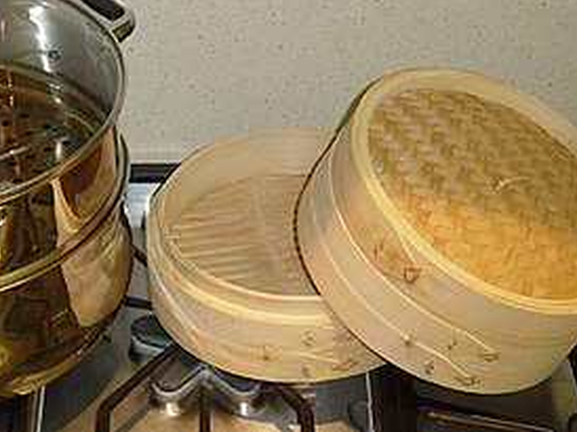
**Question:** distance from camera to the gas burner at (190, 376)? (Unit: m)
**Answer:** 1.227 meters

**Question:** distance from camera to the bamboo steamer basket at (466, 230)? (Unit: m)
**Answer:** 1.116 meters

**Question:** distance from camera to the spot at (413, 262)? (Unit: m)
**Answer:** 1.083 meters

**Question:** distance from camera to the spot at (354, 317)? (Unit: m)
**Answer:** 1.133 meters

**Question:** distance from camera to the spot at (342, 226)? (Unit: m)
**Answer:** 1.129 meters

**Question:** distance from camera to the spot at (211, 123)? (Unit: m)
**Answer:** 1.385 meters

